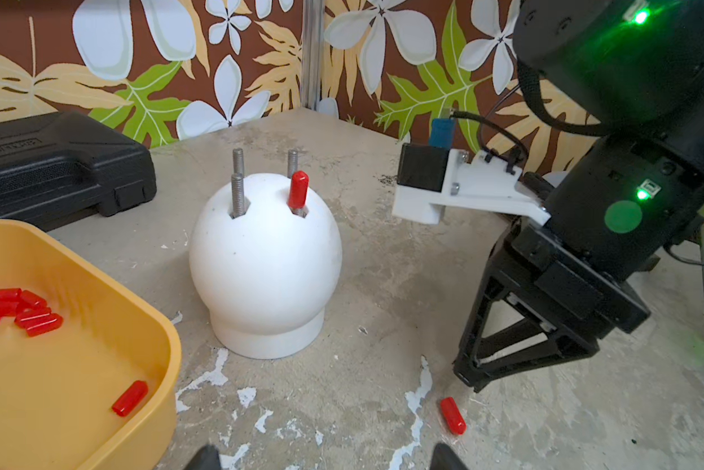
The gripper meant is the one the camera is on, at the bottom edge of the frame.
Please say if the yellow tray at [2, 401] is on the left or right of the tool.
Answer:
Left
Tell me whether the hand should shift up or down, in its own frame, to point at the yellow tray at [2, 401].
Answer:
Down
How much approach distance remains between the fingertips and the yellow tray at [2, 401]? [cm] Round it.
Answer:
12 cm
